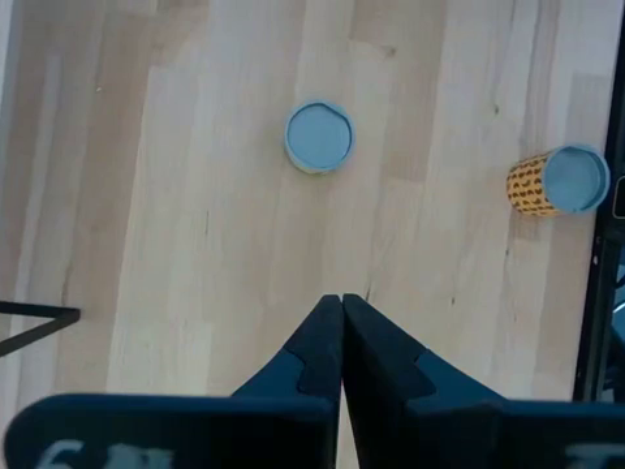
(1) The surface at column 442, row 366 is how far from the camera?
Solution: Maybe 6.8 cm.
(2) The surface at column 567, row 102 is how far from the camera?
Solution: Maybe 44.9 cm.
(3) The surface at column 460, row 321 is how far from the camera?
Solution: Maybe 43.4 cm.
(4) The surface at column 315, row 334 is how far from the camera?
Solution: Maybe 8.0 cm.
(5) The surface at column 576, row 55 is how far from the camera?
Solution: Maybe 45.1 cm.
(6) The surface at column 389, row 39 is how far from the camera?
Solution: Maybe 42.8 cm.
